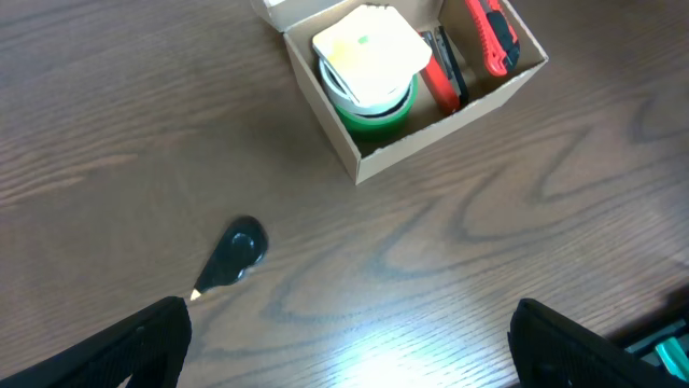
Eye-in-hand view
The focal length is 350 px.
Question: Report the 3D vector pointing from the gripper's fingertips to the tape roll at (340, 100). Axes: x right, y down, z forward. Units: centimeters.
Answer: (-0.5, -11.8, 21.8)

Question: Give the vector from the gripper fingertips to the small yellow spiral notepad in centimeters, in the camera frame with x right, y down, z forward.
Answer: (2.5, -15.8, 20.9)

